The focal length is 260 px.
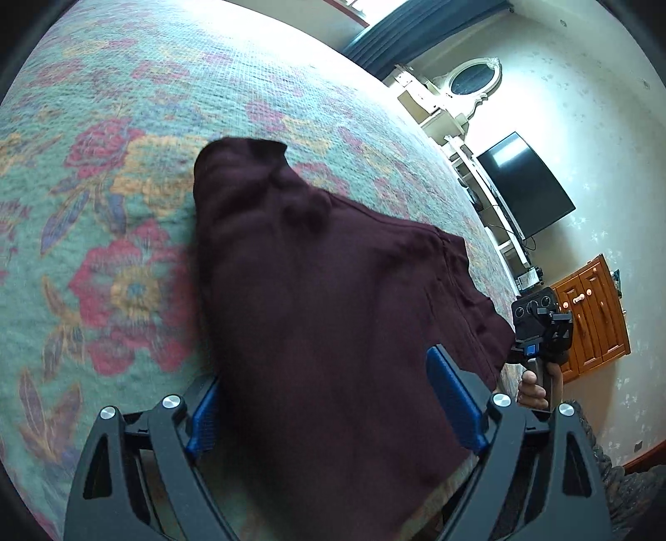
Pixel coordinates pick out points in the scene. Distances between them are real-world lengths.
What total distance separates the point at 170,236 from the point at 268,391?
8.4 centimetres

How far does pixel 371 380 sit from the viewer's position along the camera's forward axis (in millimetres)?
128

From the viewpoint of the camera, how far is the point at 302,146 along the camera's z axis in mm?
214

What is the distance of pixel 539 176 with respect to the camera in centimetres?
140.6

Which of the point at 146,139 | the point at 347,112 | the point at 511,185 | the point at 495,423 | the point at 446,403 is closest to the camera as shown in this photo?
the point at 495,423

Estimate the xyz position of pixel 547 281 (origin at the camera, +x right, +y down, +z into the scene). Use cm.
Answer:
(170.2, 1.1, 150.1)

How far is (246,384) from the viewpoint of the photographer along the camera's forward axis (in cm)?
8.4

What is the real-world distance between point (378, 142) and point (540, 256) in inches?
78.03

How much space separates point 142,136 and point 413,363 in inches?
9.06

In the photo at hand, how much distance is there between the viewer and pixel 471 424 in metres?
0.064

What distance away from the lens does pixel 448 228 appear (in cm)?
39.2

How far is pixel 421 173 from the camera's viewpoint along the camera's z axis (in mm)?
460

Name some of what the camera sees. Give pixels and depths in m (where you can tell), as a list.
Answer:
- wooden cabinet [590, 316]
- floral bedspread [124, 124]
- television [524, 183]: 1.507 m

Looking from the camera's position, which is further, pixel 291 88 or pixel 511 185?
pixel 511 185

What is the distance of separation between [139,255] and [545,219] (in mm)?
2170

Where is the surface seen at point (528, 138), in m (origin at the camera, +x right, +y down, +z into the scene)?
(1.793, -1.308, 1.547)

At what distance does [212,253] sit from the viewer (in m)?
0.096

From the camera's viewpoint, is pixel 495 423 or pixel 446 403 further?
pixel 446 403
